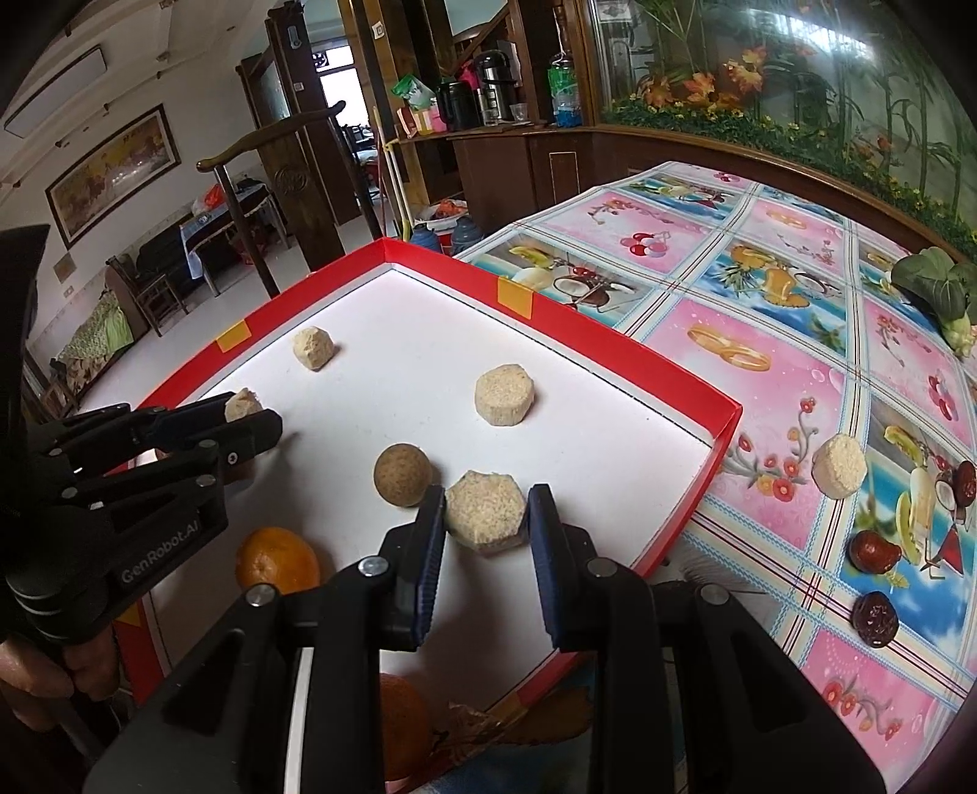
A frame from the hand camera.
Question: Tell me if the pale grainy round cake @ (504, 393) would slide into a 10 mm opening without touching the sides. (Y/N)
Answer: N

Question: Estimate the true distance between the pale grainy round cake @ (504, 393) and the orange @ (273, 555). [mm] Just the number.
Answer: 110

